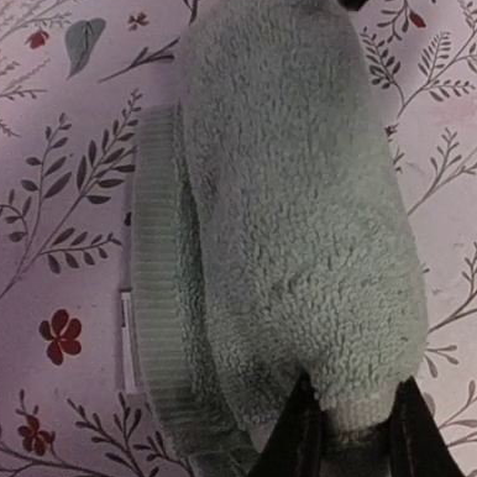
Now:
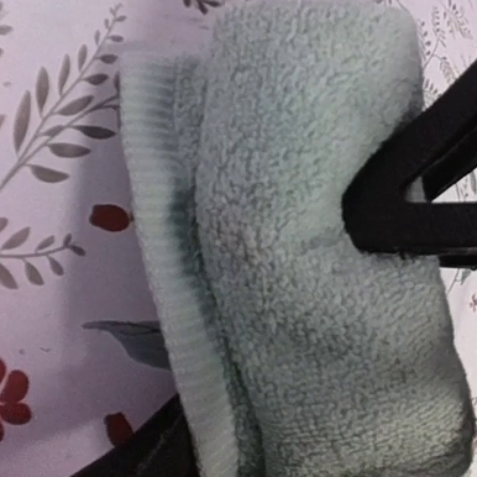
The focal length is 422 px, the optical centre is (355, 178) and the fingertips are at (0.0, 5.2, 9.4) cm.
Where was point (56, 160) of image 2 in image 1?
[102, 190]
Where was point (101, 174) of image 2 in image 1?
[131, 193]
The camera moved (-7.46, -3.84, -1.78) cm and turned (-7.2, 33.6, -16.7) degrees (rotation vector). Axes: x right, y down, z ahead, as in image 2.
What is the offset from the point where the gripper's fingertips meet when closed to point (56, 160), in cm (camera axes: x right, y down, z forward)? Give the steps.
Match in image 1: (102, 190)
Lens distortion: too large to triangulate
Depth by eye: about 7.5 cm
Right of the camera: about -6.4 cm
Down from the camera: about -0.4 cm
Offset = (right, down, depth) - fingertips = (-6.4, -0.4, 7.5) - (0.0, 5.2, 9.4) = (-6.4, -5.6, -1.9) cm
Would closing now pinch that exact spot? no
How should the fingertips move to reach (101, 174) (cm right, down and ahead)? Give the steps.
Match in image 1: (131, 193)
Lens distortion: significant, but it mostly cancels in the depth
With the camera's turn undone = (131, 193) rotated by (7.2, -33.6, 16.7) degrees = (-408, -53)
Disparity in x = -408 - 101 = -509 px
Pixels from centre = -408 - 355 = -763 px
Depth = (focal length * move right - pixels from centre * move ahead) / disparity = (422 * (-7.46) - (-763) * (-1.78)) / (-509) = (-3148.12 - 1358.14) / (-509) = -4506.26 / (-509) = 8.9 cm
Right of the camera: about -6.1 cm
Down from the camera: about -0.1 cm
Offset = (right, down, depth) - fingertips = (-6.1, -0.1, 8.9) - (0.0, 5.2, 9.4) = (-6.1, -5.3, -0.5) cm
Would closing now pinch that exact spot? no
